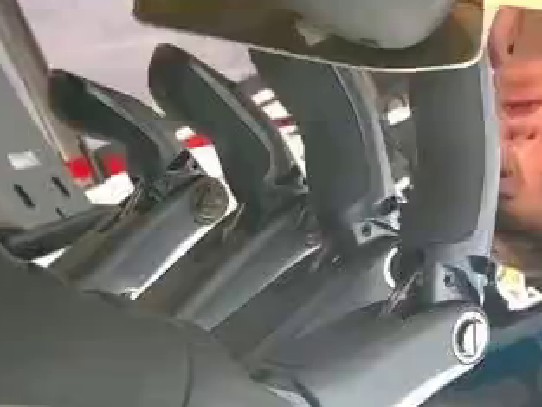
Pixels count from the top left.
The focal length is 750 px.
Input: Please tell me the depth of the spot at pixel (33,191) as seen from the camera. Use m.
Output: Maybe 1.407 m.
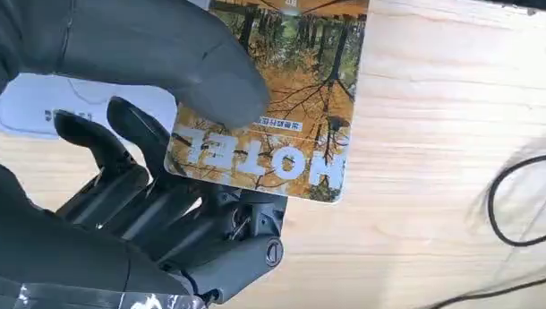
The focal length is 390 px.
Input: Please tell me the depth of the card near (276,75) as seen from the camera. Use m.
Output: Maybe 0.124 m.
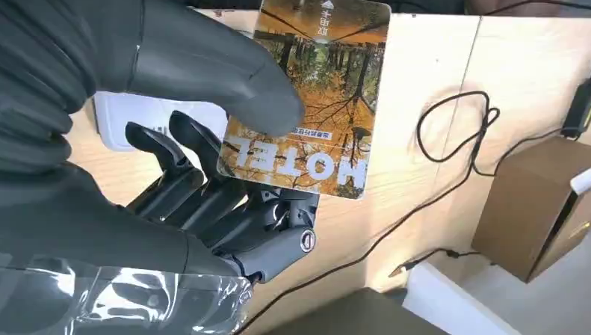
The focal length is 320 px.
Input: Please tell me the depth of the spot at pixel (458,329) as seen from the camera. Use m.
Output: Maybe 0.527 m.
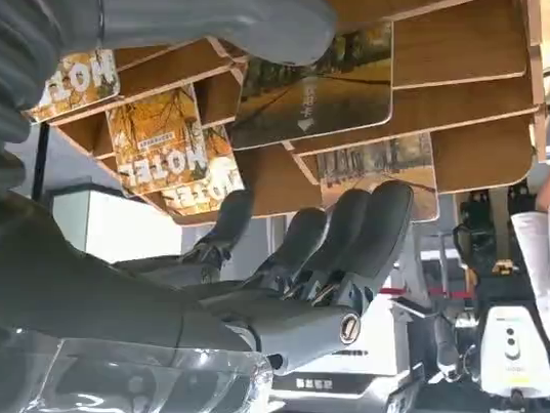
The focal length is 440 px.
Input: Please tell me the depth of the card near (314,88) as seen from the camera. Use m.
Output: Maybe 0.142 m.
